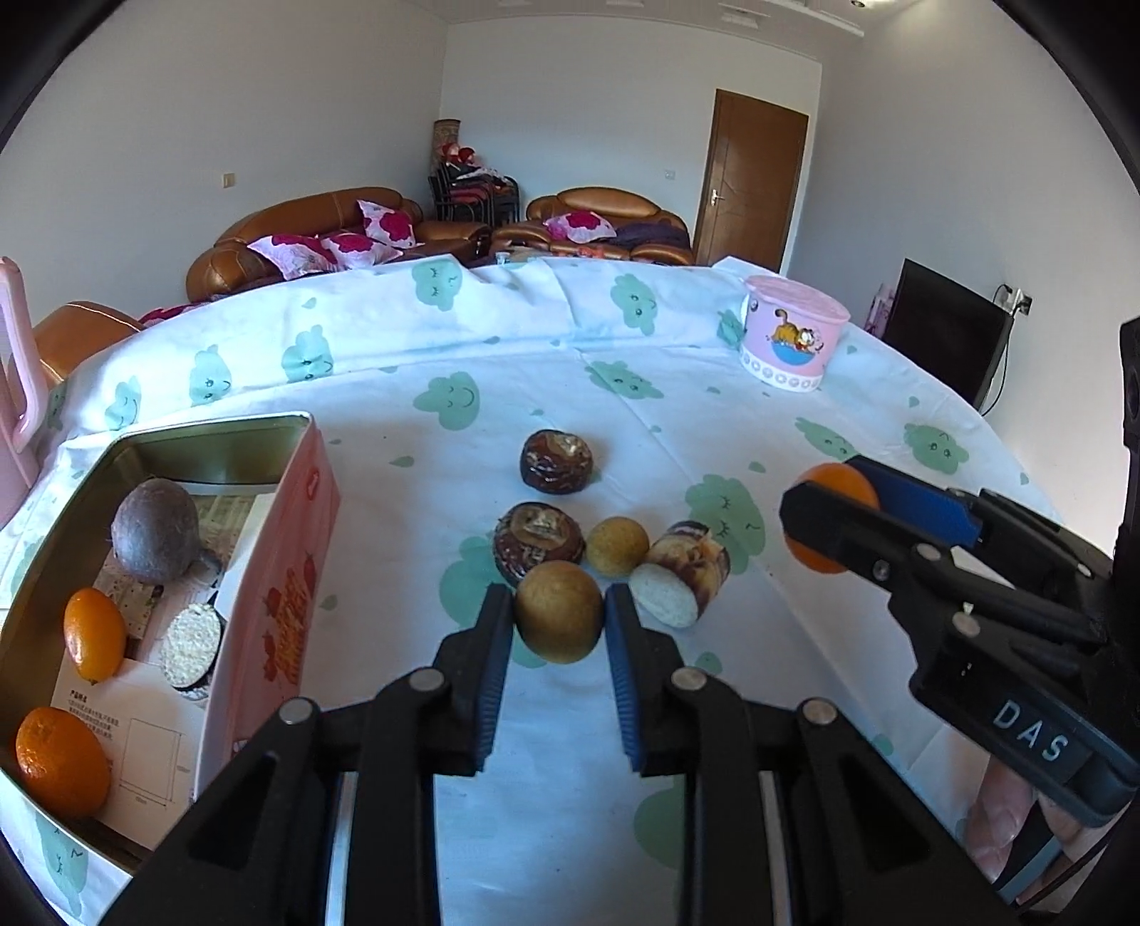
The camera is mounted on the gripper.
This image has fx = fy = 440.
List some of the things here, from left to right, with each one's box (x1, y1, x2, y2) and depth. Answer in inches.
- brown leather sofa: [186, 187, 490, 302]; 58.6 in
- brown leather sofa: [490, 187, 695, 266]; 119.9 in
- white cylindrical food piece: [628, 521, 730, 629]; 5.8 in
- brown wooden door: [696, 89, 809, 271]; 109.6 in
- pink paper cup: [740, 276, 850, 392]; 12.2 in

